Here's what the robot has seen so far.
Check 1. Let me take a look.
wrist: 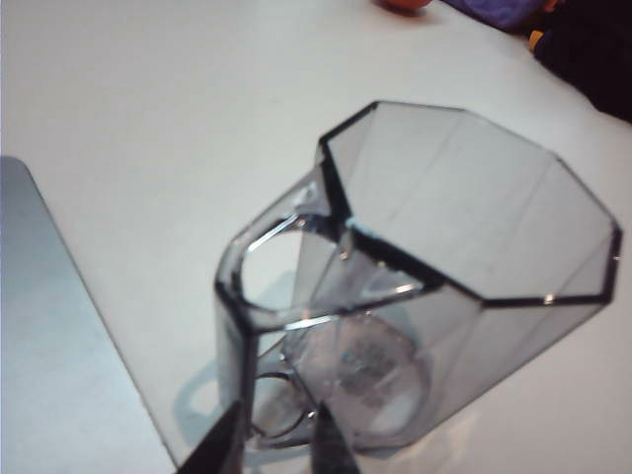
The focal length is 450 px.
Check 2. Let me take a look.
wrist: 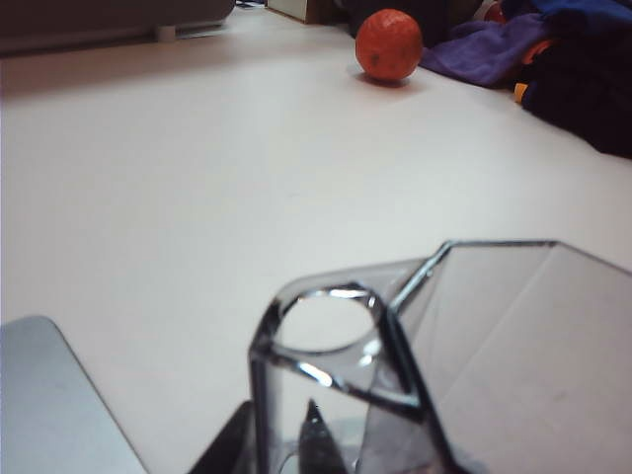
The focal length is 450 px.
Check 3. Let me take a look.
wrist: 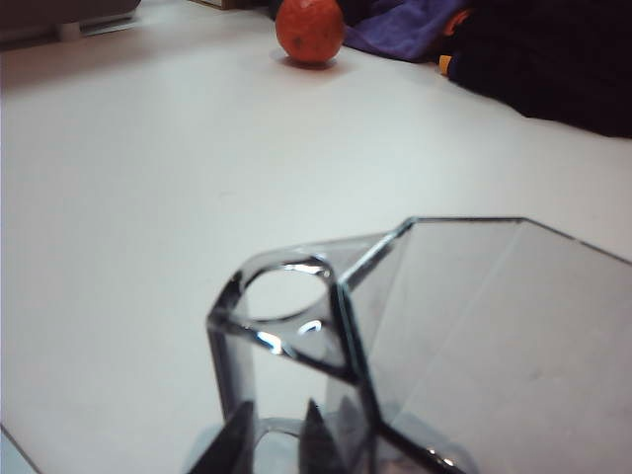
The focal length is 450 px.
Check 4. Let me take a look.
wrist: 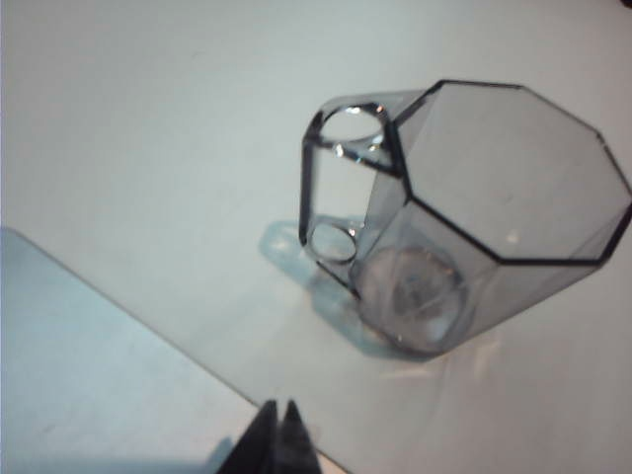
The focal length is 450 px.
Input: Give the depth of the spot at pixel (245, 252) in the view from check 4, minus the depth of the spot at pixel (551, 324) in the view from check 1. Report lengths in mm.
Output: 126 mm
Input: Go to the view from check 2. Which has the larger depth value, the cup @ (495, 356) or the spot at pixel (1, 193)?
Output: The spot at pixel (1, 193)
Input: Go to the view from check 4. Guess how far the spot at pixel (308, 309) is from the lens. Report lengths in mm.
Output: 215 mm
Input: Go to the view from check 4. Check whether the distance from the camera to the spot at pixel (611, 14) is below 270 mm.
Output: Nope
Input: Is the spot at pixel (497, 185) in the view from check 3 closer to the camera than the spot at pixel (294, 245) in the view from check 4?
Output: Nope
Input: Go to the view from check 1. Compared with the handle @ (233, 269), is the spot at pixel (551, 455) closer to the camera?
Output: Nope
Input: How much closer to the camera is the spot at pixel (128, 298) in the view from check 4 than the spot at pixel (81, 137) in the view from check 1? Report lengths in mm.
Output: 45 mm
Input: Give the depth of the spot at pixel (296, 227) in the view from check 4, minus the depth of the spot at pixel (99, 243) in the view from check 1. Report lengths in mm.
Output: 37 mm
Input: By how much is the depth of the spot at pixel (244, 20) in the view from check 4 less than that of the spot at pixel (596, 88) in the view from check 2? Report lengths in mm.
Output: 135 mm
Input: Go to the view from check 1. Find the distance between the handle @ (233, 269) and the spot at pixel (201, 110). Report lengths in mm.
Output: 228 mm
